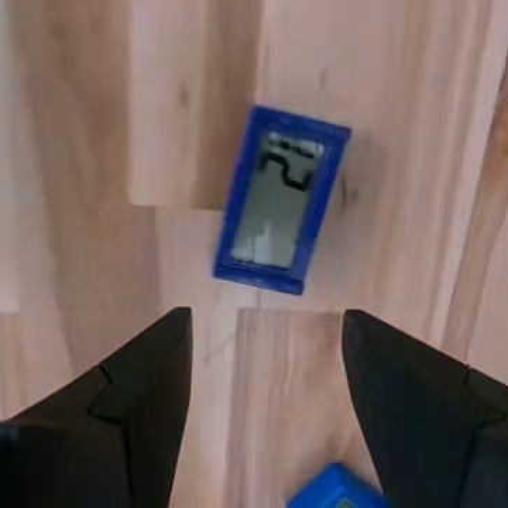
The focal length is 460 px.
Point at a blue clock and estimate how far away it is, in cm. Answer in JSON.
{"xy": [294, 146], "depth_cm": 15.6}
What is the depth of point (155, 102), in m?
0.163
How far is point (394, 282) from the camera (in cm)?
18.5
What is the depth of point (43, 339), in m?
0.186
